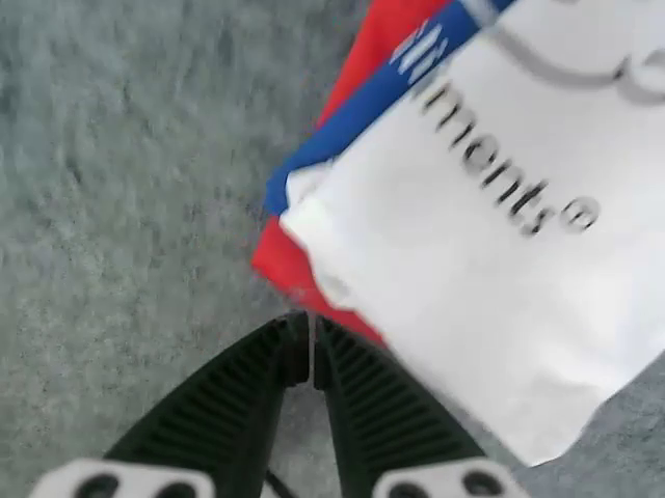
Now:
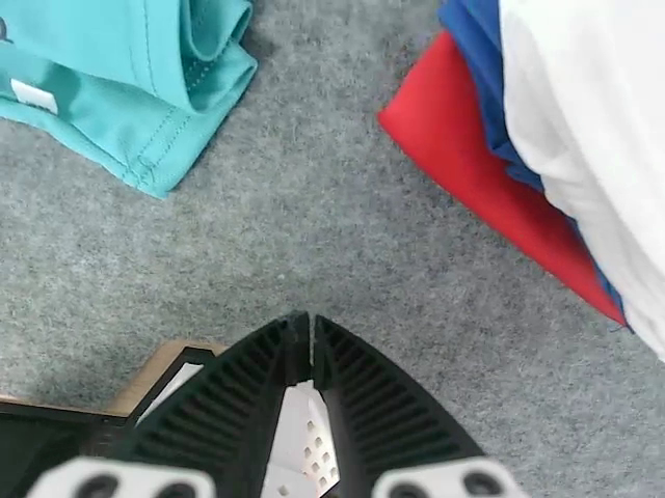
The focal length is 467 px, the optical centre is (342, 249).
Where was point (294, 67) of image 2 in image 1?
[186, 233]
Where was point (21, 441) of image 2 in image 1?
out of view
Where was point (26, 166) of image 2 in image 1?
out of view
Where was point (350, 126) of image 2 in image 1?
[238, 267]
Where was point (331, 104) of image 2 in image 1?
[220, 254]
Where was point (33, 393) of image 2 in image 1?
out of view
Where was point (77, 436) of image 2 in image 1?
out of view
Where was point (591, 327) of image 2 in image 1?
hidden
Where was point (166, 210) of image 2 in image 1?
[105, 353]
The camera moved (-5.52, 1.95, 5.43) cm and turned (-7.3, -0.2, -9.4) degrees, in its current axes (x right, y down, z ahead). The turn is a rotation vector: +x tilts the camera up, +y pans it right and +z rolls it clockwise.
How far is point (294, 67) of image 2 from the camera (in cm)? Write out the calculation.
Match in image 1: (186, 233)
Lens distortion: small
With the camera's turn undone = (186, 233) rotated by (7.3, 0.2, 9.4) degrees = (195, 147)
Parallax in x = 195 − 294 = -99 px
Pixels from centre = 195 − 342 = -147 px
Depth = (focal length × move right − pixels from centre × move ahead) ÷ parallax = (467 × (-5.52) − (-147) × 5.43) ÷ (-99) = (-2577.84 − (-798.21)) ÷ (-99) = -1779.63 ÷ (-99) = 18.0 cm
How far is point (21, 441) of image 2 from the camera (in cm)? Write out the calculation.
Match in image 1: out of view, so can't triangulate
Estimated depth ≈ 23.8 cm
